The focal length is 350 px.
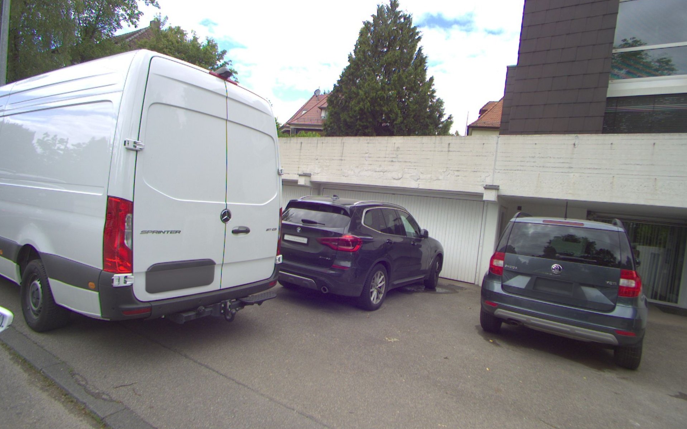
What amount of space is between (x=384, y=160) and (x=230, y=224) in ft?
21.8

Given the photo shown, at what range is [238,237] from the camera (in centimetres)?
361

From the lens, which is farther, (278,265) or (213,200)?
(278,265)

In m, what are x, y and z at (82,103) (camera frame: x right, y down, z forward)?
(-2.32, -0.95, 3.20)

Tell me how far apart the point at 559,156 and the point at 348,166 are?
17.0 feet

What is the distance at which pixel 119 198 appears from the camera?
275 cm

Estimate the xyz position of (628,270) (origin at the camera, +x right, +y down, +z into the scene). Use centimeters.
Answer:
(307, 58, 378)

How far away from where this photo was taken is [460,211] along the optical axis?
909 cm

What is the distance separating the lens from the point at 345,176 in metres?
10.3

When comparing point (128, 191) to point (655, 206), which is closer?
point (128, 191)

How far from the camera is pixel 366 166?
9.89m

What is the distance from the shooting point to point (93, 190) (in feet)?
9.54

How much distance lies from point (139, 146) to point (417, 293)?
5752 millimetres

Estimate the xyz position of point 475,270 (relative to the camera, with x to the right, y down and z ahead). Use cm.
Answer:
(331, 135, 882)

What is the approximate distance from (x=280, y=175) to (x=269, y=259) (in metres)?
0.96

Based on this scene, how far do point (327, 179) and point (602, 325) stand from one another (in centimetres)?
783

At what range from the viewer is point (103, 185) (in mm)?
2812

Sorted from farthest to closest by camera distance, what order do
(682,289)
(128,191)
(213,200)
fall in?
(682,289) > (213,200) > (128,191)

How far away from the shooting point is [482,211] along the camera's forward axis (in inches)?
347

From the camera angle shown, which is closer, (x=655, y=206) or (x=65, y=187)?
(x=65, y=187)

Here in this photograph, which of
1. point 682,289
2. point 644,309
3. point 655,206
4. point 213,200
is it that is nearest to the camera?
point 213,200

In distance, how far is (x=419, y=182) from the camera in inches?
357

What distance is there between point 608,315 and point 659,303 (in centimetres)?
681
